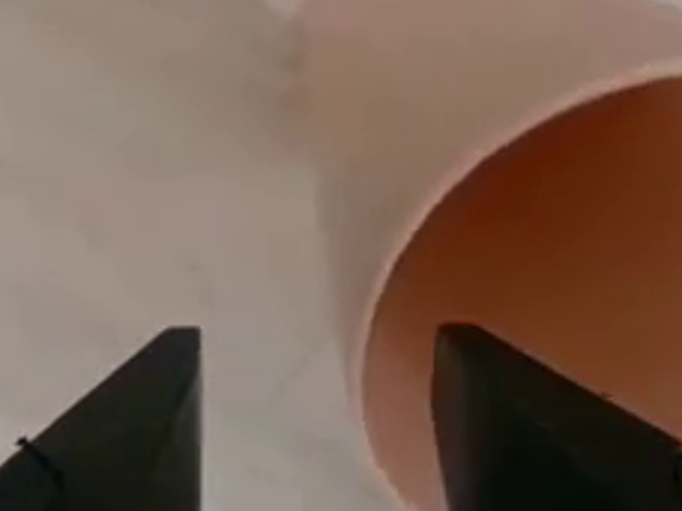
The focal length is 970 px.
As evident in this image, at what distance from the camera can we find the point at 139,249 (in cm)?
26.0

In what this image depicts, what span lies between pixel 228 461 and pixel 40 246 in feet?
0.307

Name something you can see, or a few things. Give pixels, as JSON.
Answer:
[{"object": "orange cup", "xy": [650, 267]}]

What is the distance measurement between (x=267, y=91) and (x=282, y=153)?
18 millimetres

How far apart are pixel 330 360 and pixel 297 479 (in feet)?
0.151

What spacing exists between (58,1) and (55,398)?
119mm

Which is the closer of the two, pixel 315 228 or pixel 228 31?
pixel 228 31

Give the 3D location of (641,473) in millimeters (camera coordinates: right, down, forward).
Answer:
(21, 15, 73)

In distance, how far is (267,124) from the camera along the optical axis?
0.248m

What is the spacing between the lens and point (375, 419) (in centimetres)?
13.6

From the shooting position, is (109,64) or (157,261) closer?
(109,64)

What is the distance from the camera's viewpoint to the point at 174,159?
9.77 inches

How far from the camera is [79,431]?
0.076 metres

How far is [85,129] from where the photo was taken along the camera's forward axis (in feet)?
0.788

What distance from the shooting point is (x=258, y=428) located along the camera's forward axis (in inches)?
11.69

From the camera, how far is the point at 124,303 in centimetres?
26.8

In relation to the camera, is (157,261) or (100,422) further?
(157,261)

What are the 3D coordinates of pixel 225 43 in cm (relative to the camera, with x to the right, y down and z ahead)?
(-2.9, -5.3, 23.5)
